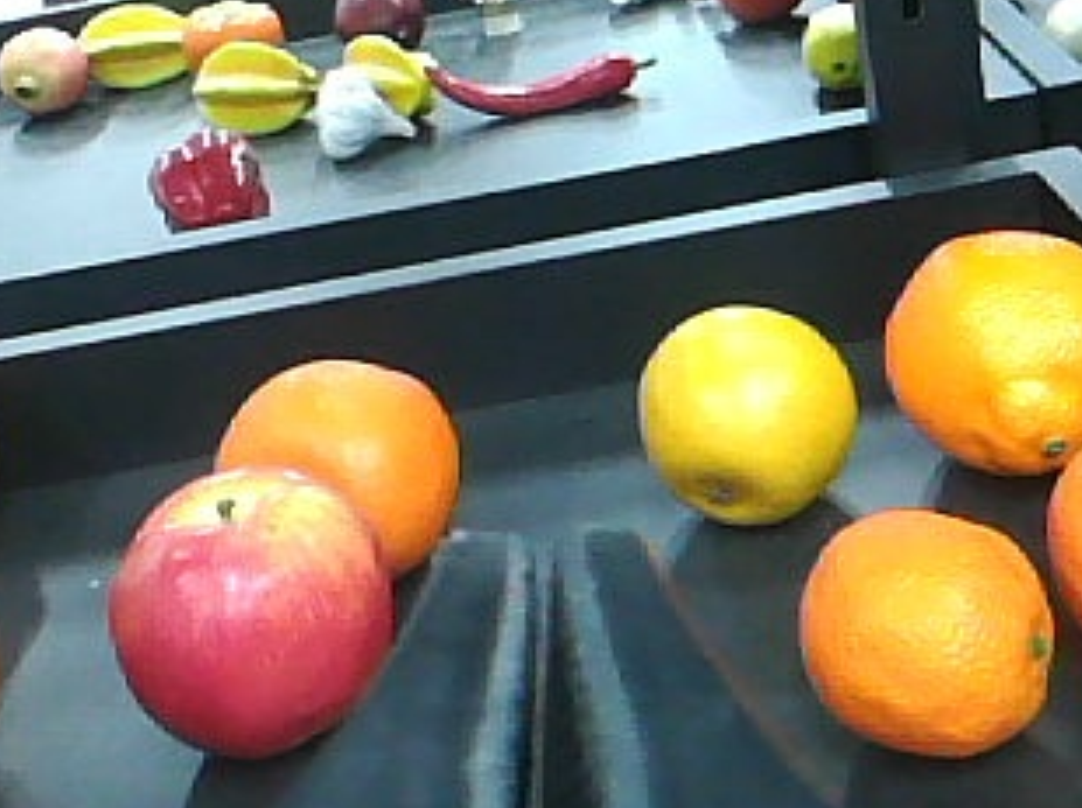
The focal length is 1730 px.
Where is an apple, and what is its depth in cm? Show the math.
Location: (250, 599)
Edge pixels: (119, 663), (379, 559)
Span in the image = sqrt((379 - 119)**2 + (663 - 559)**2) = 280 px
True span ~ 9.2 cm
Distance from the camera = focal length * true span / span in the image = 1730 * 9.2 / 280 = 56.8 cm
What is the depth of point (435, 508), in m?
0.673
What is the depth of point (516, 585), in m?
0.109
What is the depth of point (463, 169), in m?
1.153
